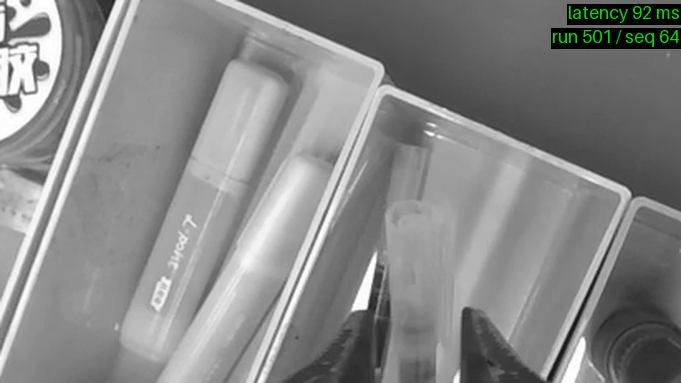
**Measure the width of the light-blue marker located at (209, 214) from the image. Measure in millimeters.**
around 23 mm

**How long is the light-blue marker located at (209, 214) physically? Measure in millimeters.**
around 116 mm

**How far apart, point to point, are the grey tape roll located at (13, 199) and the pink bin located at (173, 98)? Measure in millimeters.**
around 85 mm

